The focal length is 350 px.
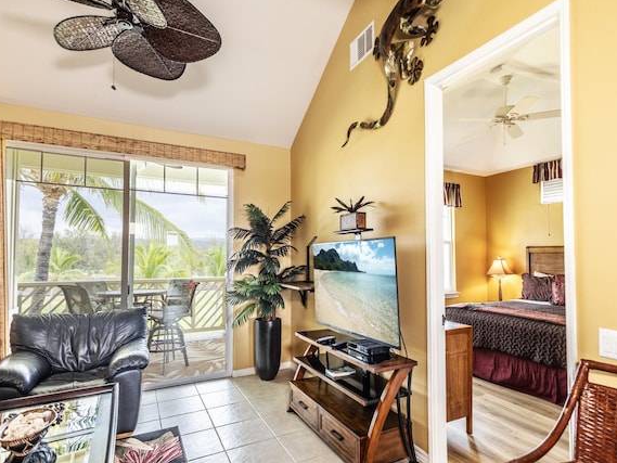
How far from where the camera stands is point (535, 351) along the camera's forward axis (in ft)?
10.4

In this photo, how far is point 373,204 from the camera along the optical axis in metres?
2.84

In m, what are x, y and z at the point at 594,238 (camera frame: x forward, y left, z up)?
(1.46, -1.22, -0.03)

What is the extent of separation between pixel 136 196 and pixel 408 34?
3.03 metres

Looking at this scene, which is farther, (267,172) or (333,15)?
(267,172)

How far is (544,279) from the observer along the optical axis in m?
4.99

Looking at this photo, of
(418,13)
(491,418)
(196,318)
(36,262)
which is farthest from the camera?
(196,318)

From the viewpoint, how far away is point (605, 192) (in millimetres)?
1421

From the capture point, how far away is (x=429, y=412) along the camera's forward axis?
223cm

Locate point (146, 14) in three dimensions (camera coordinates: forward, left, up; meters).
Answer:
(1.83, 0.82, 1.10)

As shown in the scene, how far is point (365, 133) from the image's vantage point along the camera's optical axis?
2979 millimetres

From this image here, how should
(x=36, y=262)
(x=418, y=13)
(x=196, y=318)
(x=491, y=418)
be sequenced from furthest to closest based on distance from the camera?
(x=196, y=318)
(x=36, y=262)
(x=491, y=418)
(x=418, y=13)

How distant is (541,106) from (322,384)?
3985 millimetres

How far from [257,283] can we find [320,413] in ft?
5.16

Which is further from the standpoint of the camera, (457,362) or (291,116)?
(291,116)

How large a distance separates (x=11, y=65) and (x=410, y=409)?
4120 millimetres

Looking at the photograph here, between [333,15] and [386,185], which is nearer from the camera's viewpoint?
[386,185]

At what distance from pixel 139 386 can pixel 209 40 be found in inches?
99.1

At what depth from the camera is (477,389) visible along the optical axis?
3.43 metres

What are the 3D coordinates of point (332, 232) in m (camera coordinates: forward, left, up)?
(3.51, -0.24, -0.01)

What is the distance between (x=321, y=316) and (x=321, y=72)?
2.52 meters

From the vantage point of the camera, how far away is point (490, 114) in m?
4.22

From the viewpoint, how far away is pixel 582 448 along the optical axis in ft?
4.38
